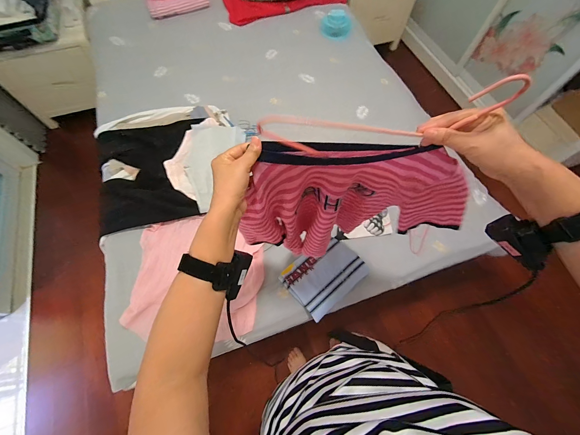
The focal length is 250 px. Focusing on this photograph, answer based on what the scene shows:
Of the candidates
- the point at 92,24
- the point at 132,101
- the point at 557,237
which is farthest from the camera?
the point at 92,24

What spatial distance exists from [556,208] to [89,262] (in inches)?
71.09

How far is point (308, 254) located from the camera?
2.407 feet

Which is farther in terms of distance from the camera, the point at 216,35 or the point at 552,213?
the point at 216,35

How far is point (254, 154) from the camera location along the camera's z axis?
0.353m

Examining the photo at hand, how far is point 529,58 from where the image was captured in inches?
62.01

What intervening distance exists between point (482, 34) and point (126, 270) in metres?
2.554

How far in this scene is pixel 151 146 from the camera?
41.27 inches

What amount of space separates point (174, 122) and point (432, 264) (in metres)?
1.198

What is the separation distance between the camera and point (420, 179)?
42.0cm

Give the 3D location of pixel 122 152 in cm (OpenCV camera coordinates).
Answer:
(-68.2, -26.4, 103.6)

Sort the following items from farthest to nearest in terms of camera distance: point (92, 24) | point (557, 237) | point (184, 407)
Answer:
point (92, 24) → point (557, 237) → point (184, 407)

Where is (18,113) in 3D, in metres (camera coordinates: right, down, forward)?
(-1.510, -0.582, 1.412)

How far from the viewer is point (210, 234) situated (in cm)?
31.8

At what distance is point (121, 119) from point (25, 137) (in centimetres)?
77.2

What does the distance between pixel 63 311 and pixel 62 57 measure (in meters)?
1.315

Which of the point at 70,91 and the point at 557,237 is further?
the point at 70,91

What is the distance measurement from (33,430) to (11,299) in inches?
22.14

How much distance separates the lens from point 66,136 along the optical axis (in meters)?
1.609

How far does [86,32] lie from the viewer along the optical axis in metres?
1.346

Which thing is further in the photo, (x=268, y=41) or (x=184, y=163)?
(x=268, y=41)

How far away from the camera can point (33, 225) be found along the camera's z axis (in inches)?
53.79

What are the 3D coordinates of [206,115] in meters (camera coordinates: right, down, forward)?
(-0.375, -0.456, 1.137)
